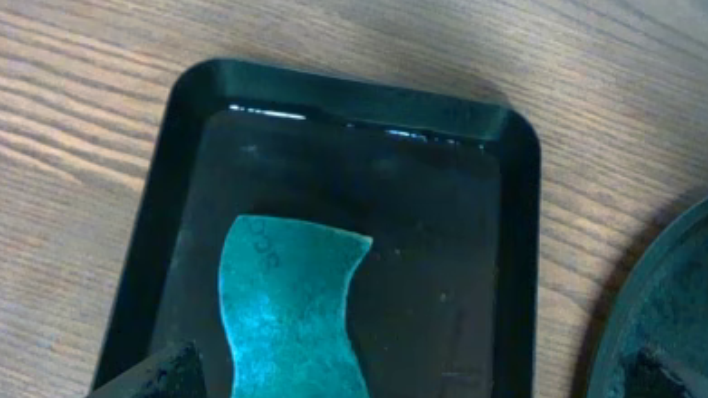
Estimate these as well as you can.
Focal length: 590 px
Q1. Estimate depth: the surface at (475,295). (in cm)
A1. roughly 31.1 centimetres

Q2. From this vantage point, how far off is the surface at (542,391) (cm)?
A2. roughly 30.1 centimetres

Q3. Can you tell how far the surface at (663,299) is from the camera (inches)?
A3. roughly 12.4 inches

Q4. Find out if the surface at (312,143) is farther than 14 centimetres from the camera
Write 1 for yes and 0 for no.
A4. 1

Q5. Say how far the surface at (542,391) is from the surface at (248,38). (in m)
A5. roughly 0.255 metres

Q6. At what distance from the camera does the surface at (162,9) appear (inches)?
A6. roughly 13.8 inches

